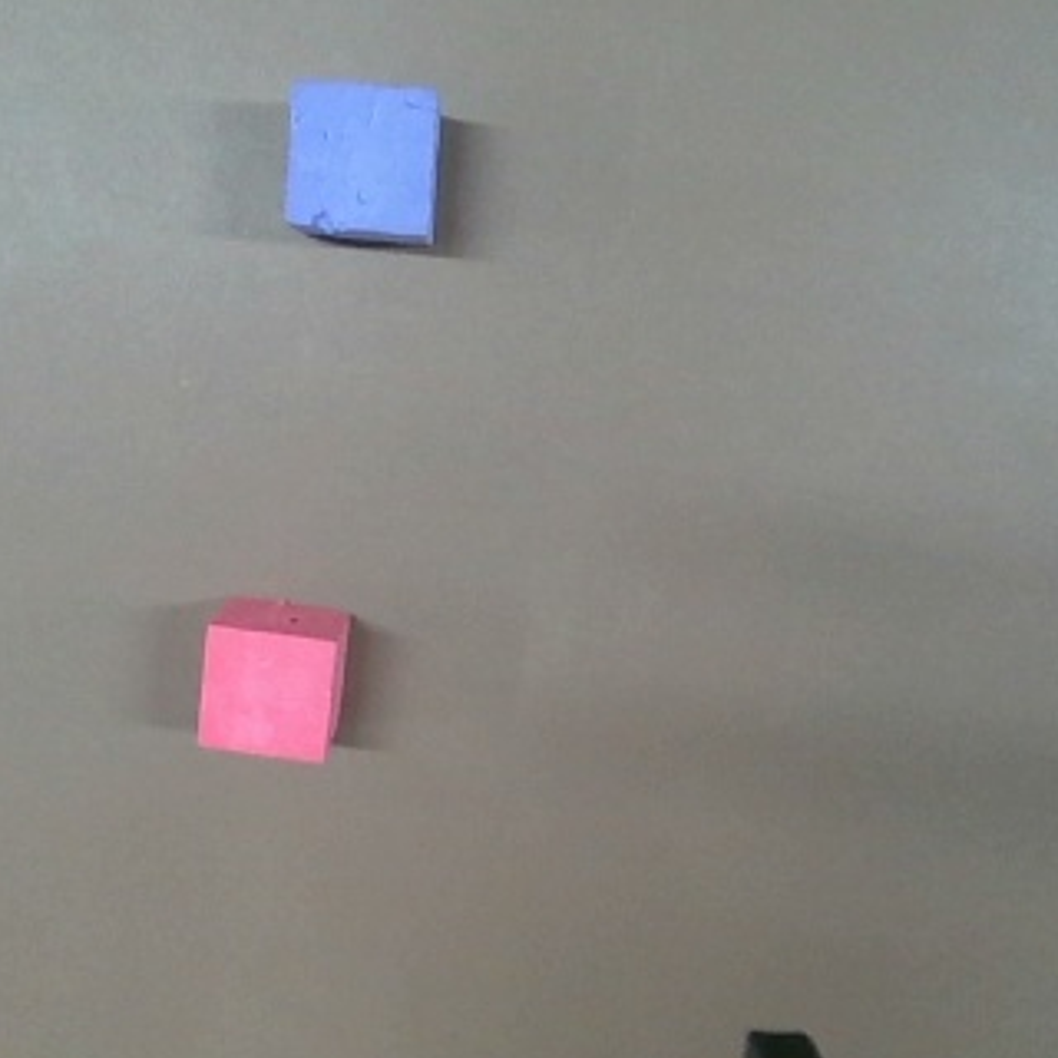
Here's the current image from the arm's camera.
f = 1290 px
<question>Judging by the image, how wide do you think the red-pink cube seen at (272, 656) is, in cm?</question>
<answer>Approximately 6.3cm.</answer>
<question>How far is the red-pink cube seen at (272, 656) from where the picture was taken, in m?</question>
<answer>Approximately 0.579m.</answer>
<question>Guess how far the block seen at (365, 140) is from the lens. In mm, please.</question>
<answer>Approximately 532mm.</answer>
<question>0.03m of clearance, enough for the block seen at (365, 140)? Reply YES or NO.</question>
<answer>NO.</answer>
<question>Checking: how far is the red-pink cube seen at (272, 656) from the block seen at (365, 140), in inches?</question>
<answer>Approximately 8.9in.</answer>
